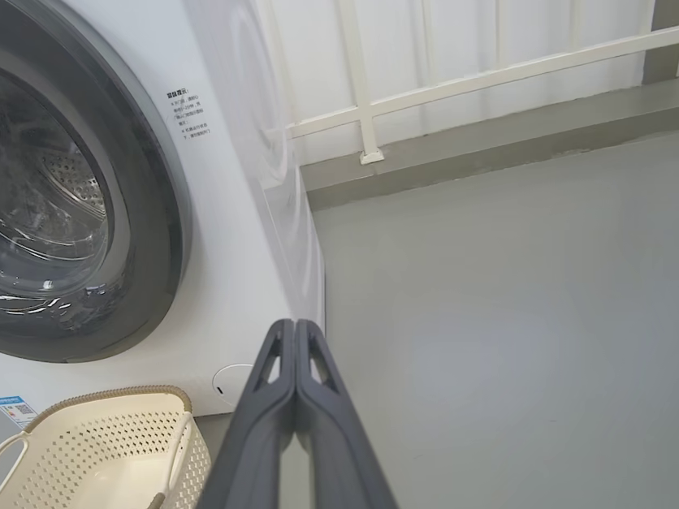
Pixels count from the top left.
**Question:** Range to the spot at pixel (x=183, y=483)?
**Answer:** 17.0 inches

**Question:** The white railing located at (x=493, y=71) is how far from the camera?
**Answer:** 43.1 inches

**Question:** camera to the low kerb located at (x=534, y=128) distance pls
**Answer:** 44.9 inches

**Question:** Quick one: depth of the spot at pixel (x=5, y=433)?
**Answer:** 26.4 inches

